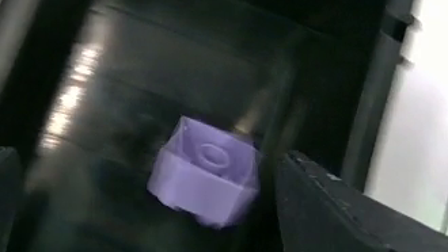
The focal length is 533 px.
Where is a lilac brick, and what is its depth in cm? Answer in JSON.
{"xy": [204, 171], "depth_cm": 19.9}
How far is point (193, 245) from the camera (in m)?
0.218
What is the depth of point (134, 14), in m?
0.230
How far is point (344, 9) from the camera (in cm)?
19.7
